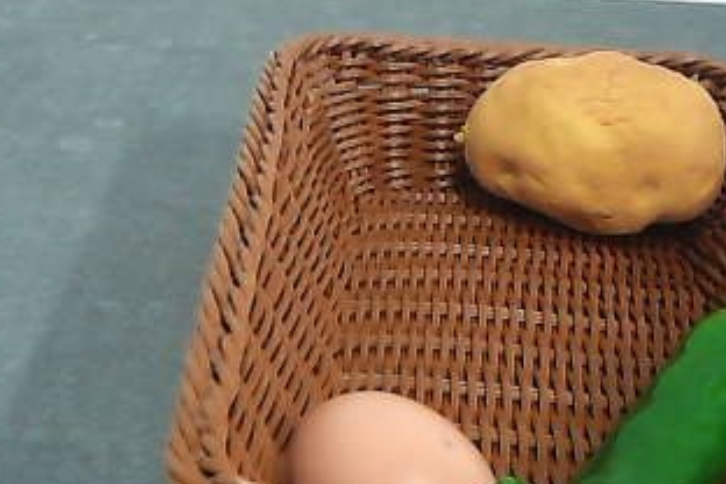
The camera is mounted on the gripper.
Measured from the camera, the green pepper at [673, 433] is 26.9 centimetres away.
From one end to the other, the orange fruit at [596, 140] is roughly 9.3 centimetres.
The physical width of the orange fruit at [596, 140] comes out to 6.5 centimetres.
